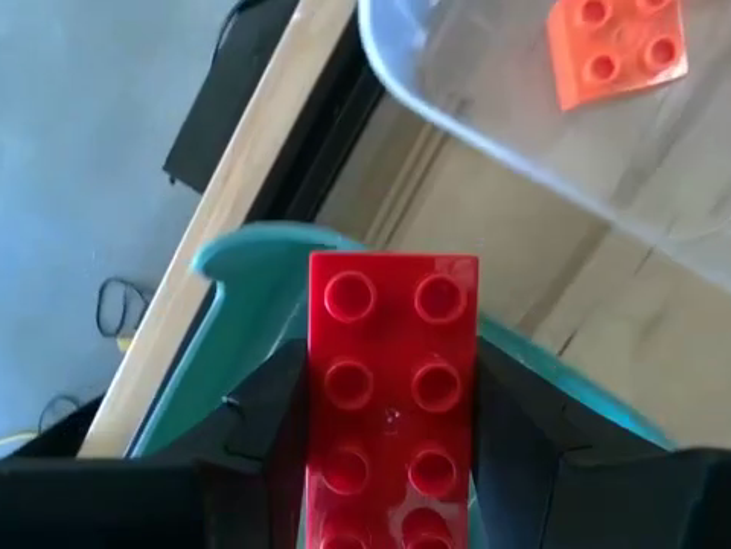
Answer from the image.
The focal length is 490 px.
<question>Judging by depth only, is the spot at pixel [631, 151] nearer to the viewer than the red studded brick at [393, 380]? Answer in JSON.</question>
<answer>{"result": false}</answer>
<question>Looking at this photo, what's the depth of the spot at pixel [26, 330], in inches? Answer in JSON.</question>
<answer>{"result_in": 46.9}</answer>
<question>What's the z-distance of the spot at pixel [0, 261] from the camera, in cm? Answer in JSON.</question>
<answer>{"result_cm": 117.5}</answer>
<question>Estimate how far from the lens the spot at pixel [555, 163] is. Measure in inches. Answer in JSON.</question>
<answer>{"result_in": 7.0}</answer>
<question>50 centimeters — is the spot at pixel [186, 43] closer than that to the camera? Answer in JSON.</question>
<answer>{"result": false}</answer>
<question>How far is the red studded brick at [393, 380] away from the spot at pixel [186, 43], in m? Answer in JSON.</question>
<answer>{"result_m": 1.129}</answer>
